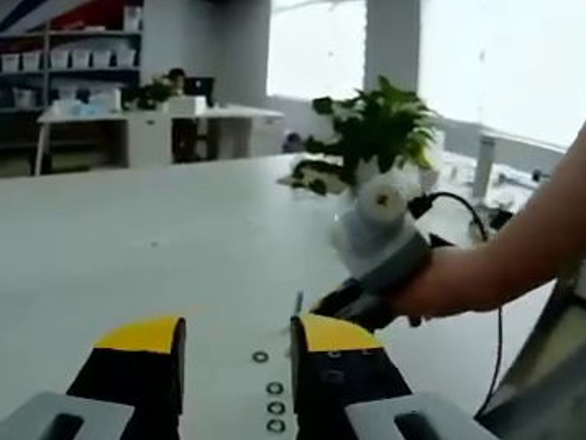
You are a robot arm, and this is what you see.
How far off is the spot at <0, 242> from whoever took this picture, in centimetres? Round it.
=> 51 centimetres.
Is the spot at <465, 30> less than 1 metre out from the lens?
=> Nope.
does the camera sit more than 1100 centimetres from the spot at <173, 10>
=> Nope.
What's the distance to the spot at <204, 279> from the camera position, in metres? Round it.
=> 0.55 metres.
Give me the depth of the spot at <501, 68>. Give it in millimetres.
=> 2032 millimetres.
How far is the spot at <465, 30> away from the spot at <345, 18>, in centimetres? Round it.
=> 137 centimetres.
